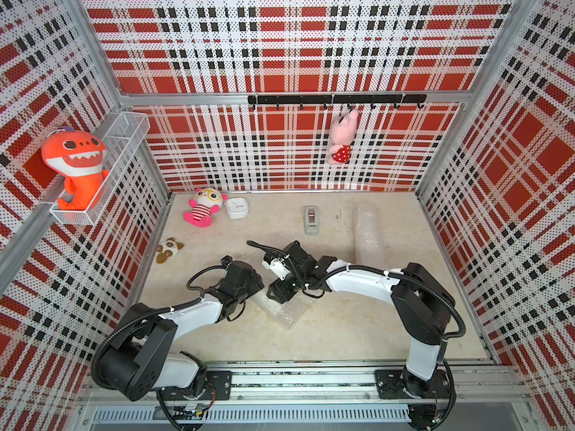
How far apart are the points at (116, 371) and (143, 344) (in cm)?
6.0
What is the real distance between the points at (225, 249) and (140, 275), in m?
0.341
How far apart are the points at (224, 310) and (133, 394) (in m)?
0.263
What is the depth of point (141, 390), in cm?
42.9
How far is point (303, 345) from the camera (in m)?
0.829
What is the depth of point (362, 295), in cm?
58.0
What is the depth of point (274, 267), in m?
0.807
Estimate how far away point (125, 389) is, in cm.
41.4
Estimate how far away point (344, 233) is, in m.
1.095
